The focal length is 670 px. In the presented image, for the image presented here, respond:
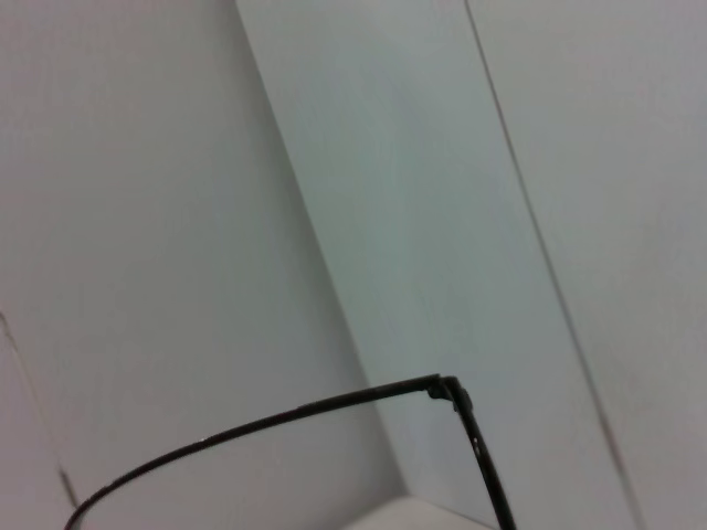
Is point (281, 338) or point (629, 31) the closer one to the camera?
point (629, 31)

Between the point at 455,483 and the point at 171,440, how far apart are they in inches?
12.58

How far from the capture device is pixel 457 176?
0.56 meters

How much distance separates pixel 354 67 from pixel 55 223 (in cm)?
34.4

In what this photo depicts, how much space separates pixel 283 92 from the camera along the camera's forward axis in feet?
2.52

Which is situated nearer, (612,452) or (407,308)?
(612,452)

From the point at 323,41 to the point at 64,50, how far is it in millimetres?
272

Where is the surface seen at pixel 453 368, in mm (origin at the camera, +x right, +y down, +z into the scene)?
(91, 100, 660)

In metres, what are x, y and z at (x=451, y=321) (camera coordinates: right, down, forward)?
(0.086, 0.052, 0.635)

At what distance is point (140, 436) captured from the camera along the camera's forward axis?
28.59 inches

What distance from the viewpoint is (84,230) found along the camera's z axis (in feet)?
2.32

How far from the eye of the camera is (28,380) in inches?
26.58

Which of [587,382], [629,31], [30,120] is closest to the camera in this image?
[629,31]

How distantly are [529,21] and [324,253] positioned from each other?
44.3 cm

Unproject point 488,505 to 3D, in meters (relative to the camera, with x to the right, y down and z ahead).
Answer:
(0.133, 0.249, 0.704)

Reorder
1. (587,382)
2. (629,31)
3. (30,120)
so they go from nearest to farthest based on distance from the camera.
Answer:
(629,31)
(587,382)
(30,120)

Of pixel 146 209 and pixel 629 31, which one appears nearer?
pixel 629 31

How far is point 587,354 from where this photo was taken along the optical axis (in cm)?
48.6

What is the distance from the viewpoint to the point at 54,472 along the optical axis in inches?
26.96

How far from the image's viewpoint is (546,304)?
0.51 metres

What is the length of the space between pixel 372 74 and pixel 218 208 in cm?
26.2

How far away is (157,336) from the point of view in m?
0.74

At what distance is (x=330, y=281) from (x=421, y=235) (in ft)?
0.76
